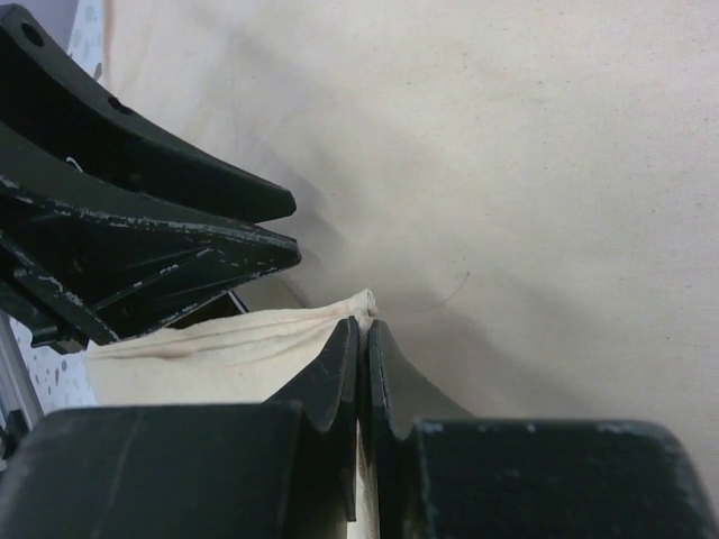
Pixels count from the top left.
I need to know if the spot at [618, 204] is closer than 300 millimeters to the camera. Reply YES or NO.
YES.
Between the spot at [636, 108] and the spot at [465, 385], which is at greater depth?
The spot at [465, 385] is farther.
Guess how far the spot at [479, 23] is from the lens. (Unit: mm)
Estimated at 174 millimeters.
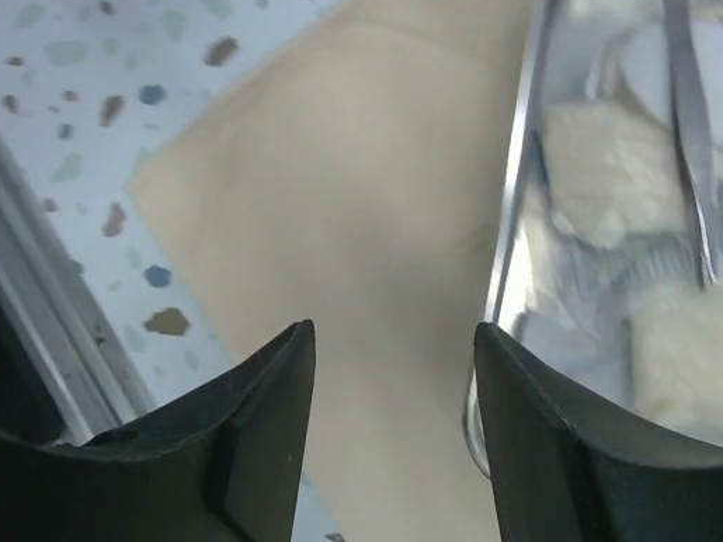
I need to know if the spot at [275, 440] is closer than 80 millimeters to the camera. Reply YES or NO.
NO.
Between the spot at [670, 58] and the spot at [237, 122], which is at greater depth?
The spot at [237, 122] is farther.
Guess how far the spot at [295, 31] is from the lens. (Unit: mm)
Estimated at 287 millimeters.
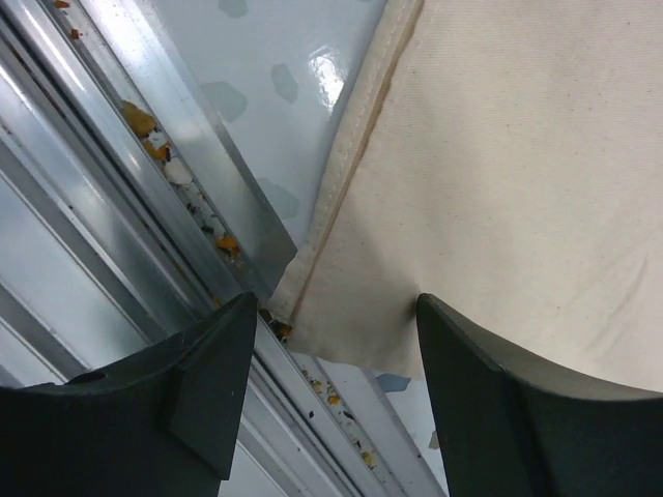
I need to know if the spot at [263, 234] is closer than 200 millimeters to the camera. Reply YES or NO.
YES.
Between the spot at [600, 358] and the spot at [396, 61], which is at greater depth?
The spot at [600, 358] is farther.
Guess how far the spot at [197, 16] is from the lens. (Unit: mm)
Estimated at 110 millimeters.
